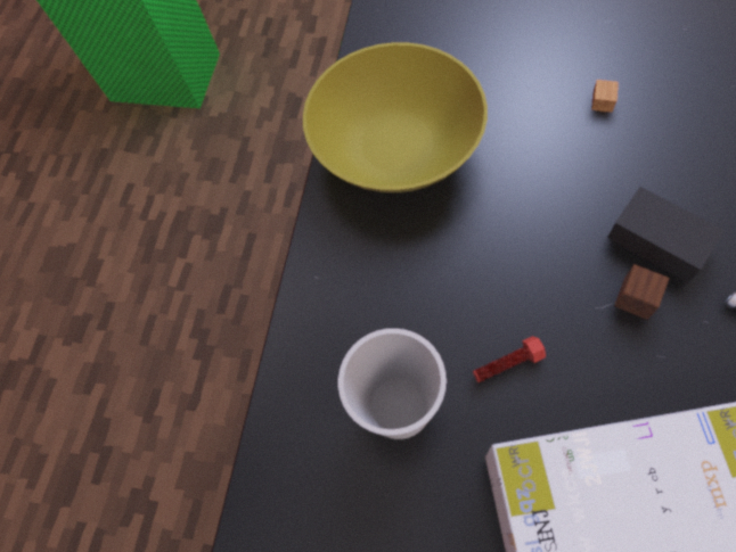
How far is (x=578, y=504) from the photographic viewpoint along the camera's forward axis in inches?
13.49

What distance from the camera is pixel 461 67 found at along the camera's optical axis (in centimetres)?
50.1

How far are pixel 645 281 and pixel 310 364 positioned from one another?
0.256 metres

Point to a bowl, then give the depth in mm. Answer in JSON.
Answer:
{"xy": [395, 116], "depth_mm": 538}

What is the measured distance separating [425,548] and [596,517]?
0.115m

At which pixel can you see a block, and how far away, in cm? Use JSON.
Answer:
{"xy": [604, 96], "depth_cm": 51.1}

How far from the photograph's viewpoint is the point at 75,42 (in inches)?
62.53

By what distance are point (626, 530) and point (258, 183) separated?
1425 millimetres

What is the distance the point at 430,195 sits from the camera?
19.86 inches

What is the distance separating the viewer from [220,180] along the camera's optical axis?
64.79 inches

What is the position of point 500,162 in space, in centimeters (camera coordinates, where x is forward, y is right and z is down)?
(51.1, 11.6, -10.0)

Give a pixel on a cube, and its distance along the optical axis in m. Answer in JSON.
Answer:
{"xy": [642, 291], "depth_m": 0.422}

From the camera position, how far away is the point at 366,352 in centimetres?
38.7

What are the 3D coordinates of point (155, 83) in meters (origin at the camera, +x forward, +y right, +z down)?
(1.685, -0.595, -0.541)

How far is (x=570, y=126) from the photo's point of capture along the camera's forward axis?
0.519 meters

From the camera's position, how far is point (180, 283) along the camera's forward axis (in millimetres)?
1525
